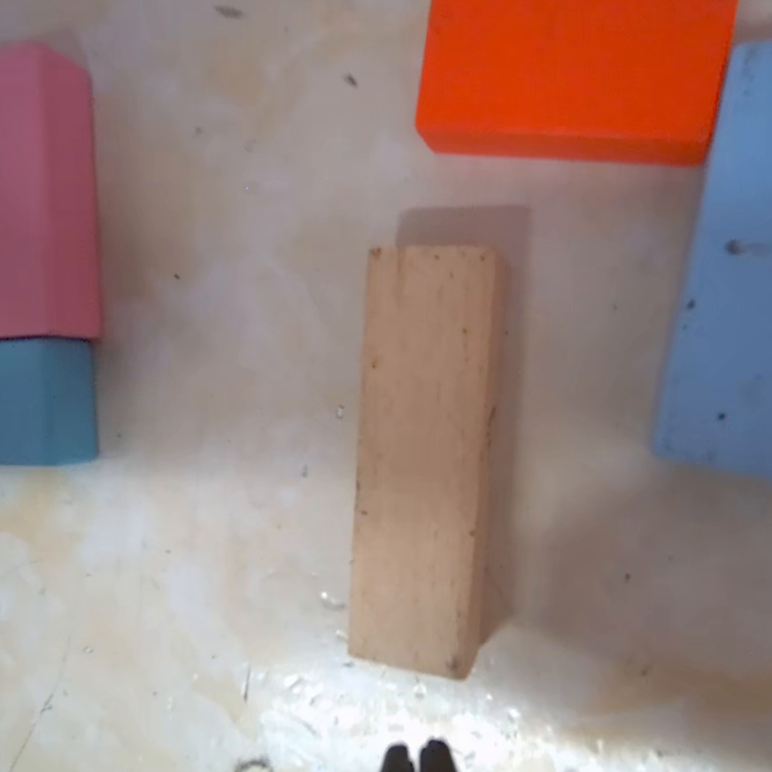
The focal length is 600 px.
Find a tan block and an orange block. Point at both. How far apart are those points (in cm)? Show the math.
Tan block: pixel (423, 459), depth ≈ 11.1 cm
Orange block: pixel (578, 61), depth ≈ 9.9 cm
Difference across the image ≈ 6.7 cm
Depth difference = 11.1 − 9.9 = 1.2 cm
Total distance = √(difference across the image² + depth difference²) = √(6.7² + 1.2²) = 6.8 cm
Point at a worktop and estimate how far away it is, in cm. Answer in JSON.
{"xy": [696, 754], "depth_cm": 11.3}
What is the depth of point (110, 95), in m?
0.14
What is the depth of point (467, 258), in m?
0.11
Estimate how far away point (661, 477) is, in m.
0.11
